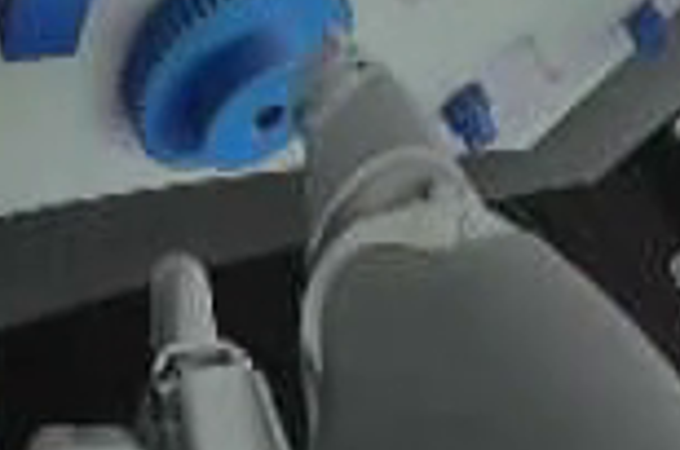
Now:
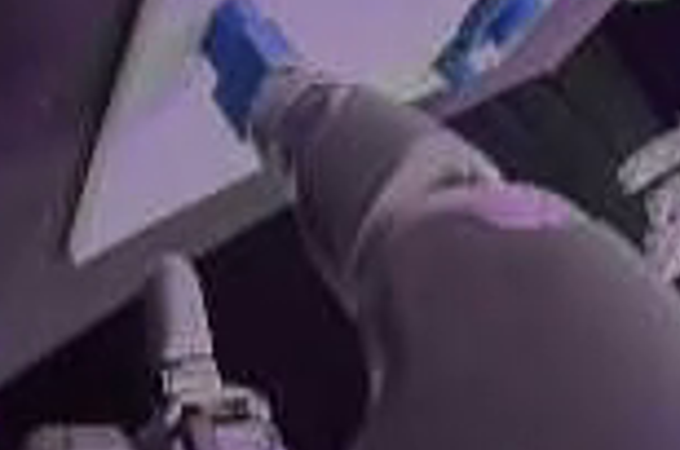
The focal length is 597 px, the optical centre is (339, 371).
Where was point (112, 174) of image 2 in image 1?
out of view
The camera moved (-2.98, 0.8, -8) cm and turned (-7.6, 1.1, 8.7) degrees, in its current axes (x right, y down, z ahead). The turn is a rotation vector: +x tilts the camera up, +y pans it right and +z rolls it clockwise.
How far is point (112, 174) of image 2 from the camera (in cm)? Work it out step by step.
Same point in image 1: out of view, so can't triangulate
Depth ≈ 16.6 cm
